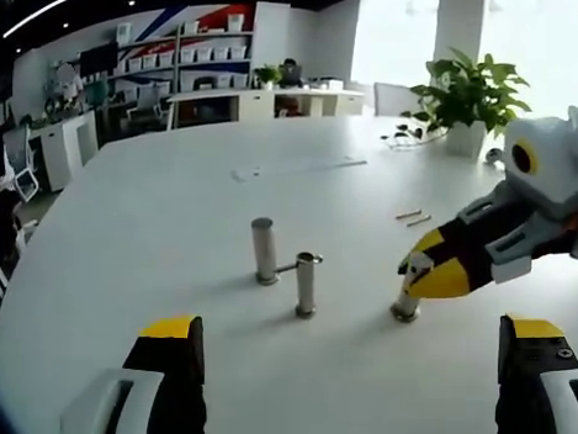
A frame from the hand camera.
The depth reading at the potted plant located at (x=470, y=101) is 0.584 m.
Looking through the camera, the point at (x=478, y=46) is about 1.626 m away.
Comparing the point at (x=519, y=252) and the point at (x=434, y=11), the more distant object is the point at (x=434, y=11).
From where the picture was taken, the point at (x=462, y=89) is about 0.594 m away.
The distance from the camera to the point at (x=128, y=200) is 0.413 m.
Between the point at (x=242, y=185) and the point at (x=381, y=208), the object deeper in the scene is the point at (x=242, y=185).
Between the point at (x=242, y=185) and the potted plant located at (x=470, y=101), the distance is 0.686 m.
